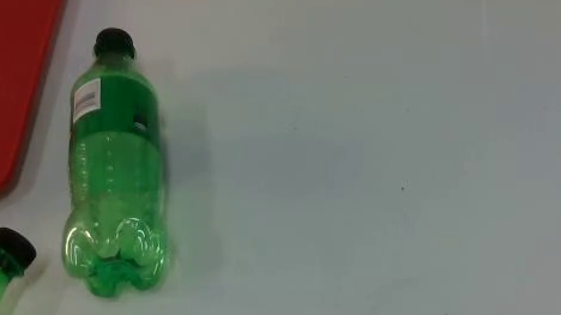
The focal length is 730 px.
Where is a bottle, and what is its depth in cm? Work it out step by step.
Pixel: (114, 248)
Edge pixels: (70, 162), (163, 162)
Span in pixels = 163 − 70 = 93 px
Real span ≈ 5.9 cm
Depth = focal length × real span / span in pixels = 730 × 5.9 / 93 = 46.3 cm
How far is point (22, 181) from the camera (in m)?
0.535
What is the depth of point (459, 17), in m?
0.668
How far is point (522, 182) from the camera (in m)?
0.536
